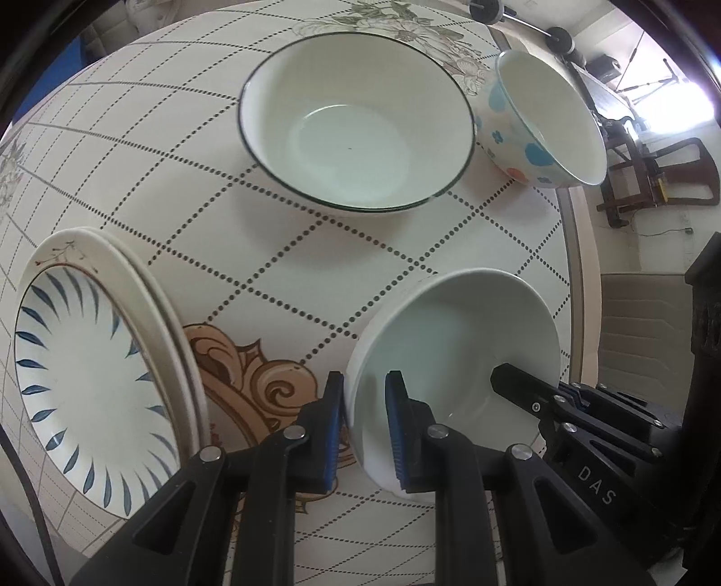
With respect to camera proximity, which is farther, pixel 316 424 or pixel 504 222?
pixel 504 222

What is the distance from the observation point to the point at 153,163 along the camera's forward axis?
5.18 inches

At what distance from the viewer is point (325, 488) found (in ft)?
0.213

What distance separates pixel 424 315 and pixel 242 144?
0.157 metres

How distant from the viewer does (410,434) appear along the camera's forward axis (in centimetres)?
7.9

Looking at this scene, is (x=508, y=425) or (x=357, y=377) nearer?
(x=357, y=377)

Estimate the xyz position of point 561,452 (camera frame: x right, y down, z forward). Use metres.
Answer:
(0.075, 0.055, 0.073)

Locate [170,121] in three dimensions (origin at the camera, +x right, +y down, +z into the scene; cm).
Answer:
(-13.9, -13.5, 13.0)

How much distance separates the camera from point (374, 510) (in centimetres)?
17.6

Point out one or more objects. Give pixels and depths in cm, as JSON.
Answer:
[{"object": "desk", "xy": [315, 252], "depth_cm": 15.7}, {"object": "white bowl", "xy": [455, 342], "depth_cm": 16.2}]

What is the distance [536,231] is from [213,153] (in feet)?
0.804

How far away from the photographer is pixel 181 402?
0.107 metres

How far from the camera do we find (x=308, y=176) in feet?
0.503

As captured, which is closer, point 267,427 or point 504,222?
point 267,427

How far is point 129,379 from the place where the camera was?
11.8cm

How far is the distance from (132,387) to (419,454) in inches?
6.41

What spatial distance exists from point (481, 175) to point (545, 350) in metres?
0.131

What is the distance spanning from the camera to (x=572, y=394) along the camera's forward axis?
0.118m
